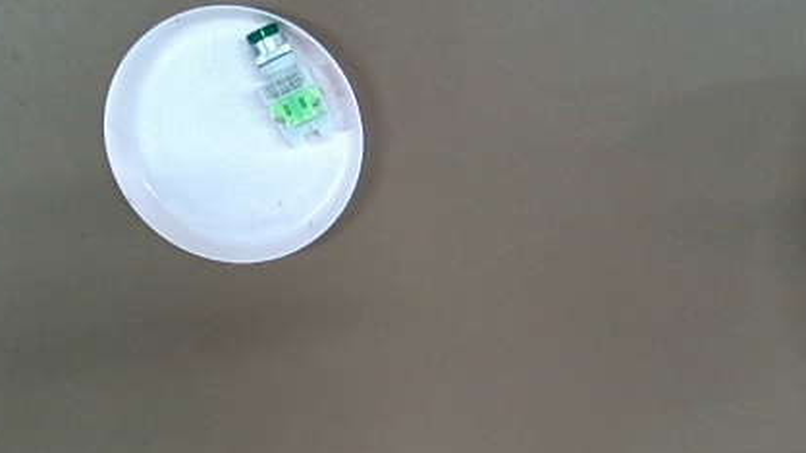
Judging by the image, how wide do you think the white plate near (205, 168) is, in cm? 18.5 centimetres
